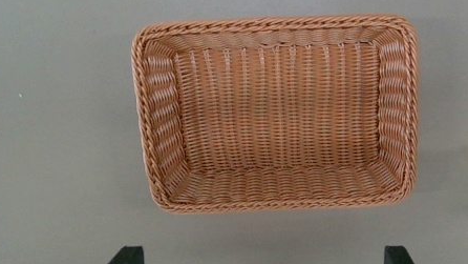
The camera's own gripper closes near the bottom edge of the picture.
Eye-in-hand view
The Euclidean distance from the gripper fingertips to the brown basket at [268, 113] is 396mm.
